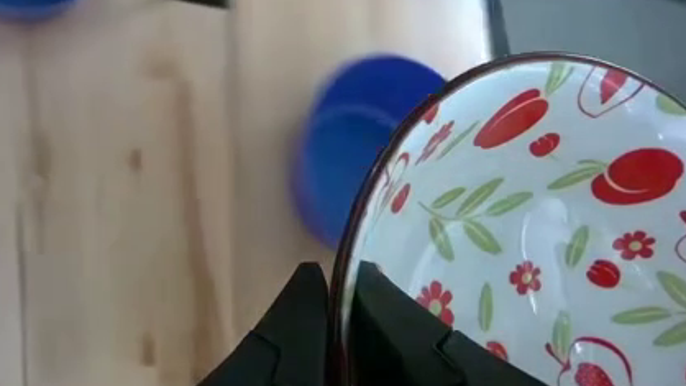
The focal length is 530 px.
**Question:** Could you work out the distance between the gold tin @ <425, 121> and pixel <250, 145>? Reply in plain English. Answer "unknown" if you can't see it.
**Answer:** unknown

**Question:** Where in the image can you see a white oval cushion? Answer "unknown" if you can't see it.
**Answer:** unknown

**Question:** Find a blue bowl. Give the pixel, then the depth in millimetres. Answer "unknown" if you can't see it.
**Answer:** <355, 142>, 329mm

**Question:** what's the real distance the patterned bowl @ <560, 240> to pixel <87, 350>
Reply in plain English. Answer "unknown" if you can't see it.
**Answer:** The patterned bowl @ <560, 240> and pixel <87, 350> sit about 334mm from each other.

